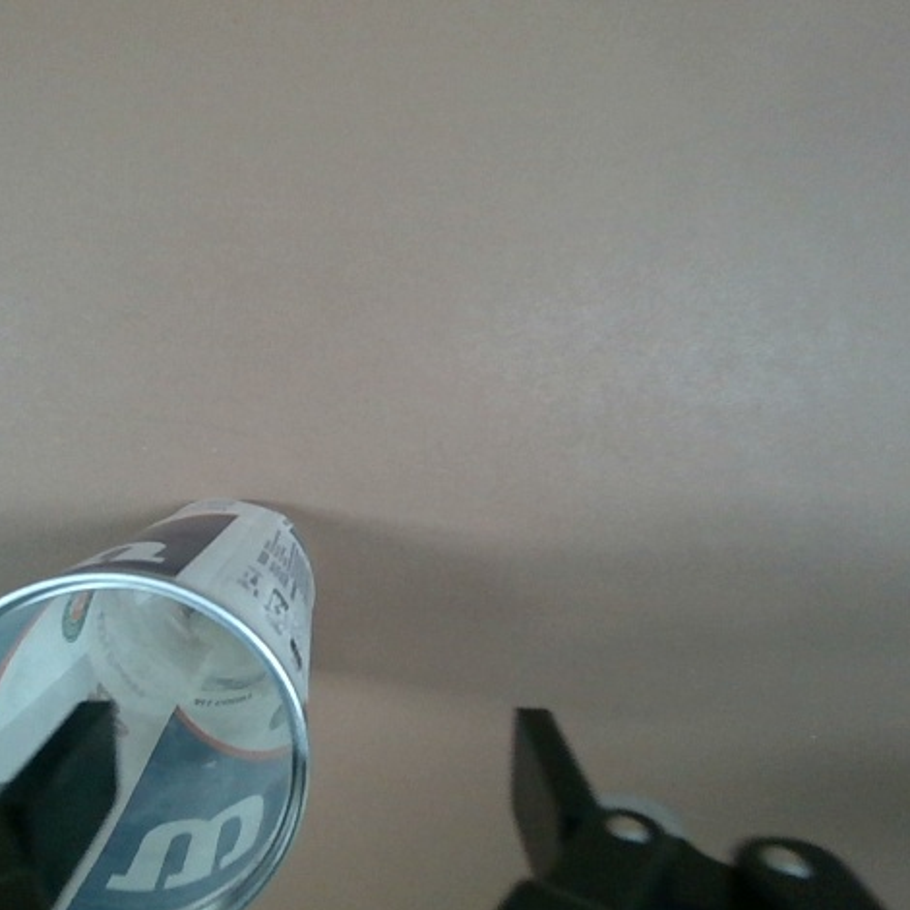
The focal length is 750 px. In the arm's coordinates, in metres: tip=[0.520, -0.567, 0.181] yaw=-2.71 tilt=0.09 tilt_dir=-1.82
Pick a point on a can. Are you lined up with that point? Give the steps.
Can: at (182, 624)
Where the gripper would land: (315, 756)
Gap right in the picture ~ -0.053 m
Gap up in the picture ~ 0.001 m
Picture right, in the arm's axes = (cos(yaw), sin(yaw)) = (cos(-2.71), sin(-2.71)) = (-0.908, -0.418)
Picture up, in the arm's axes = (-sin(yaw), cos(yaw)) = (0.418, -0.908)
Move = gap right * picture right + gap up * picture up = -0.053 * (-0.908, -0.418) + 0.001 * (0.418, -0.908) = (0.049, 0.021) m
New position = tip + move = (0.520, -0.567) + (0.049, 0.021) = (0.569, -0.546) m
Distance to move = sqrt(0.049**2 + 0.021**2) = 0.053 m
Lined up (within 0.02 m)? 0.053 >= 0.02, so no
